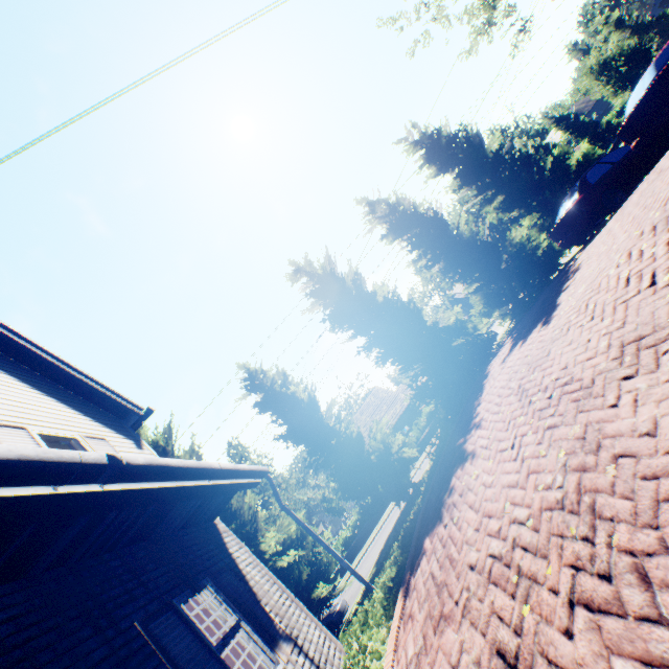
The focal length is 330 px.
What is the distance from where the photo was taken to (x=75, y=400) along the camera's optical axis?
7.42 m

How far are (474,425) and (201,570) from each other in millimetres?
5700

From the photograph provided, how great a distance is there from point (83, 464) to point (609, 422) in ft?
14.2

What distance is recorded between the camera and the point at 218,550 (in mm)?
6129

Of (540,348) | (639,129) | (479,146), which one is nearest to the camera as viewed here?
(540,348)

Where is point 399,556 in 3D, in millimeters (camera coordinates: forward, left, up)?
(6199, -1211, -4117)

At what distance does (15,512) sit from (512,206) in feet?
68.5

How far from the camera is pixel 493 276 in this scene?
16.0 m

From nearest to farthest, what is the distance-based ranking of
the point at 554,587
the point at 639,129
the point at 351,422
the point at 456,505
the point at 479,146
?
the point at 554,587 → the point at 456,505 → the point at 639,129 → the point at 351,422 → the point at 479,146

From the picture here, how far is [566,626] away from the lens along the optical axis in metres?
2.08

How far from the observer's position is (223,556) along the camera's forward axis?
604 centimetres

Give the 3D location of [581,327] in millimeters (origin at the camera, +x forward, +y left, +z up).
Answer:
(4746, -3508, 96)

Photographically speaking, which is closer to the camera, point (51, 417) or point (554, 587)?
point (554, 587)

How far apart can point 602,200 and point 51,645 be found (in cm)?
1432

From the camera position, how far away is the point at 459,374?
13461 millimetres

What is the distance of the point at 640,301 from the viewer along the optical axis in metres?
3.64

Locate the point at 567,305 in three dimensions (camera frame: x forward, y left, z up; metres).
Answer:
(6.22, -4.33, 0.53)

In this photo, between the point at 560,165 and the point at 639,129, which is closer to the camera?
the point at 639,129

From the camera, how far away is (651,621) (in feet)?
5.41

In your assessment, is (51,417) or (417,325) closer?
(51,417)

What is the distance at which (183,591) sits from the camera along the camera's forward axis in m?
4.52

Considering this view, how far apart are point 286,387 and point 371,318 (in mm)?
5169

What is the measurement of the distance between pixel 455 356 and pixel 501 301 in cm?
415
